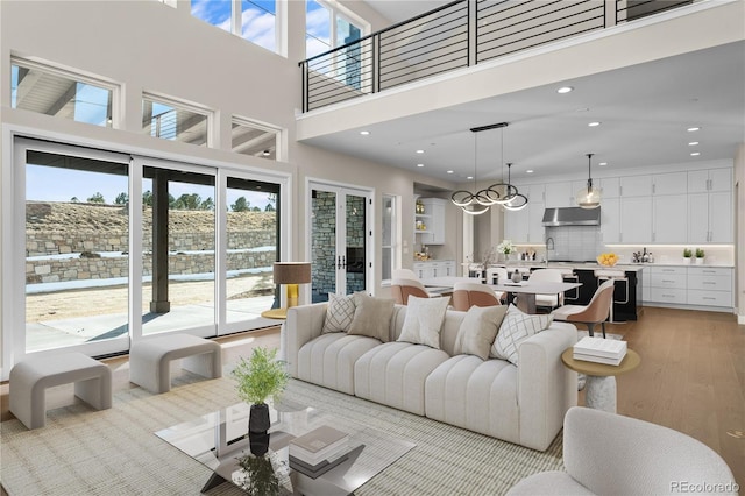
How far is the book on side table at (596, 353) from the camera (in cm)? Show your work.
Opposite edges: (573, 345), (626, 354)
True size ~ 32.2 cm
Size in the image = sqrt((626 - 573)**2 + (354 - 345)**2) = 54 px
Focal length ~ 420 px
Depth = focal length * true size / size in the image = 420 * 32.2 / 54 = 250.4 cm
